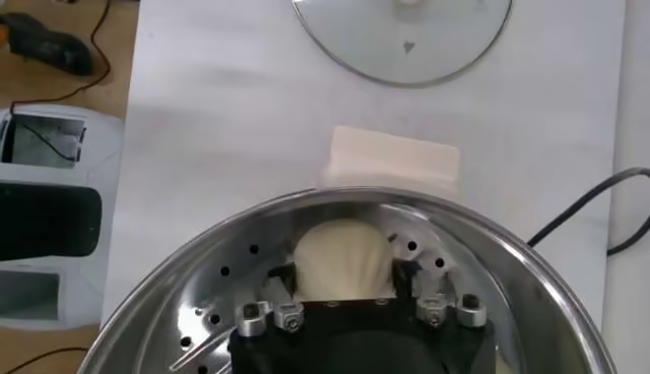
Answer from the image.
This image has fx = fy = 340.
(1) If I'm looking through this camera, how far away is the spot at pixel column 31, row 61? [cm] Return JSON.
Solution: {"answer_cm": 103.6}
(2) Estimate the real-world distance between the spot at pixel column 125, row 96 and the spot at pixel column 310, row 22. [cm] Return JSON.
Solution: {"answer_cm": 93.3}
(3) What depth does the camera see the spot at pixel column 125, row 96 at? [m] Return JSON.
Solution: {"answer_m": 1.059}
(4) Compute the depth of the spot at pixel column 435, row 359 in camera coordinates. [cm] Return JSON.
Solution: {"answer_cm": 12.6}
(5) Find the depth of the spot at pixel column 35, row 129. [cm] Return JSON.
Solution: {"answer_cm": 85.1}
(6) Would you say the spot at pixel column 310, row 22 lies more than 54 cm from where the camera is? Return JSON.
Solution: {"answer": false}
